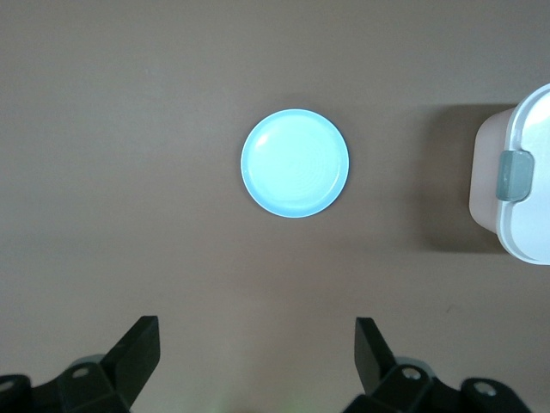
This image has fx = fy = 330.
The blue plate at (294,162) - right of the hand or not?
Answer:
Yes
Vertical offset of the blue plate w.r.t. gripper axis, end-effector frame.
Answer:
0.109 m up
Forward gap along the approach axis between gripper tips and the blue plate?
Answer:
0.432 m
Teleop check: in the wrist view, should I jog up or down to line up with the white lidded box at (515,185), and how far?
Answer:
0.071 m up
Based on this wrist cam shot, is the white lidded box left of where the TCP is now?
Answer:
No
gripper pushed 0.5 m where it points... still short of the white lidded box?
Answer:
No
